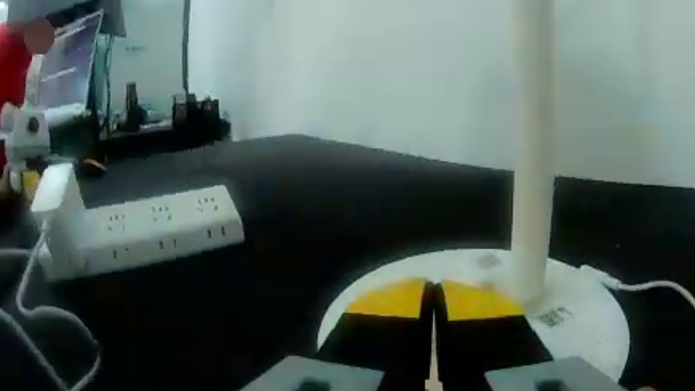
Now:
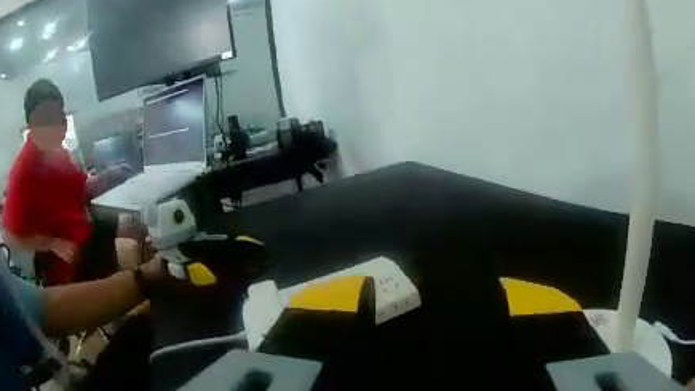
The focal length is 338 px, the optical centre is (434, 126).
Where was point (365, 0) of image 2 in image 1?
out of view
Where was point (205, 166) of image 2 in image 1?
[84, 110]
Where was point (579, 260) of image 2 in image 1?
[466, 209]
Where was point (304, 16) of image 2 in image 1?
out of view
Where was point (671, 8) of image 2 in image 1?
out of view
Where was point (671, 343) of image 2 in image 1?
[616, 292]
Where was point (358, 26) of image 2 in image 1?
out of view
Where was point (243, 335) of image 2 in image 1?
[48, 250]
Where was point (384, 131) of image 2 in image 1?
[276, 104]
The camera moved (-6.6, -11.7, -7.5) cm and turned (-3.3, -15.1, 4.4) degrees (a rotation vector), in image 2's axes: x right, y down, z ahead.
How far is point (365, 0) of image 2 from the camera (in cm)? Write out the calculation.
Same point in image 1: out of view, so can't triangulate
Depth by eye ≈ 107.2 cm
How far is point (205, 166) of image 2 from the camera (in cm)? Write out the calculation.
Same point in image 1: (84, 110)
Lens distortion: too large to triangulate
Depth by eye ≈ 68.9 cm
